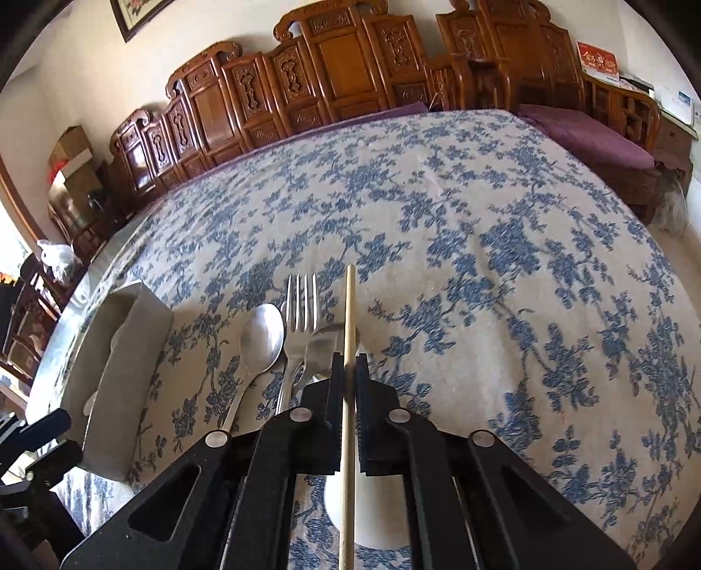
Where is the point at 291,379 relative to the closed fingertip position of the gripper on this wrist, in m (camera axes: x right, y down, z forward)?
(-0.039, 0.018, 0.038)

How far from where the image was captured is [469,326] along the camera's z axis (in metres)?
0.16

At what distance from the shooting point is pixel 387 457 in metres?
0.07

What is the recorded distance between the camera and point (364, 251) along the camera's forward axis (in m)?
0.23

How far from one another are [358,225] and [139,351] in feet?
0.82

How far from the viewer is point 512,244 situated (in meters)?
0.19

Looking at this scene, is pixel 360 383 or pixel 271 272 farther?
pixel 271 272

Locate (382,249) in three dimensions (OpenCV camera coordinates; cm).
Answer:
(2.8, -4.0, 22.6)

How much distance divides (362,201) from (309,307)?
0.15 m

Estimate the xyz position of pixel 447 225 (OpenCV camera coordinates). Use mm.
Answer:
(88, -63, 223)

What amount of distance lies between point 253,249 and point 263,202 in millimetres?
114

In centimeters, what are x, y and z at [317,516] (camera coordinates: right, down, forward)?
(-1.7, 11.9, 10.9)

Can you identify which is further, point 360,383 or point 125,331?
point 125,331

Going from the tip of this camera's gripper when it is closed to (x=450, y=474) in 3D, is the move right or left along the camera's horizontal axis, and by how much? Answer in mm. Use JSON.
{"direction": "right", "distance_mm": 25}

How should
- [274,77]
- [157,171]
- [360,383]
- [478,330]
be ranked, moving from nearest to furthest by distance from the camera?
[360,383]
[478,330]
[274,77]
[157,171]

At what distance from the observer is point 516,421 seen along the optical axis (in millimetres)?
113

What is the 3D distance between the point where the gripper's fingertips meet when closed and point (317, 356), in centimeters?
4.9

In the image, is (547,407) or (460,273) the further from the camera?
(460,273)

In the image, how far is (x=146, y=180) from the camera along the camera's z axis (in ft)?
4.20

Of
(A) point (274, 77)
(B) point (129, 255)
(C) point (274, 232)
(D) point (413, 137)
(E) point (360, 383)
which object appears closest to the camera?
(E) point (360, 383)

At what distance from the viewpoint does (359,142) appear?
42.5cm

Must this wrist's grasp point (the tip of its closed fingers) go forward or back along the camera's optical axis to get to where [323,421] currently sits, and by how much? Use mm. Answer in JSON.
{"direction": "back", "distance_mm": 50}

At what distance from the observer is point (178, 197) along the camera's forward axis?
599mm

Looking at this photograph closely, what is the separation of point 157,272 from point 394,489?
1.391 ft

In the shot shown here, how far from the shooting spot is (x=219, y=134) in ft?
3.58

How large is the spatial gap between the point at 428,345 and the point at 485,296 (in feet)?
0.18

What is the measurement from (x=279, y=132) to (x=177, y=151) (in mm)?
670
